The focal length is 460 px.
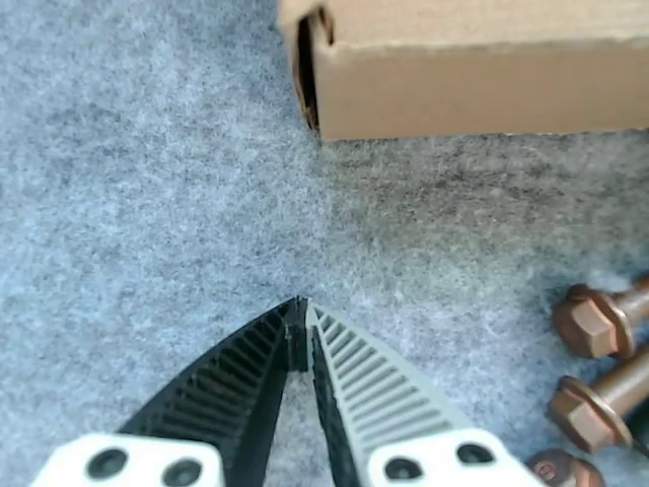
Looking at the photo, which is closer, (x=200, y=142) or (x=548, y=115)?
(x=548, y=115)

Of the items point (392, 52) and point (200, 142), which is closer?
point (392, 52)

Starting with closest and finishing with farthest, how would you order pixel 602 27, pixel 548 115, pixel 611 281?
pixel 602 27, pixel 548 115, pixel 611 281

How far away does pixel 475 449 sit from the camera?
74mm

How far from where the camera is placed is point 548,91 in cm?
8.2

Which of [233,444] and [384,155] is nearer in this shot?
[233,444]

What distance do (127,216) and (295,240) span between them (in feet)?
0.150

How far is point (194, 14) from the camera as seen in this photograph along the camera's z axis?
124mm

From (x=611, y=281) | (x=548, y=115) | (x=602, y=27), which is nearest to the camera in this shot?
(x=602, y=27)

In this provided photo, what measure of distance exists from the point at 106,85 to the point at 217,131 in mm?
32

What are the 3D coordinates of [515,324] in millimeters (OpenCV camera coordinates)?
(52, 22, 124)

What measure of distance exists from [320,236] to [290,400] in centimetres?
4.5

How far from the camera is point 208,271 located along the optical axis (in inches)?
4.82

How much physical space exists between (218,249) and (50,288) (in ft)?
0.152

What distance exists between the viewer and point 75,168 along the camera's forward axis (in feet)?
0.408

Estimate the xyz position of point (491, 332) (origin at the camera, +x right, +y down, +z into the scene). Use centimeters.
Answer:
(4.5, 2.4, 12.4)

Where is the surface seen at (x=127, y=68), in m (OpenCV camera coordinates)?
(-0.053, -0.047, 0.124)

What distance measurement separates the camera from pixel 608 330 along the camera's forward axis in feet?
0.358

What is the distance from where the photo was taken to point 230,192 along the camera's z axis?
4.86 inches

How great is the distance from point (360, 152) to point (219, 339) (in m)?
0.063

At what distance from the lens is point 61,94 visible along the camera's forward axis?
125 mm

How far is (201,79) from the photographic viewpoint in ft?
0.407

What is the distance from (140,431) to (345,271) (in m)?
0.063
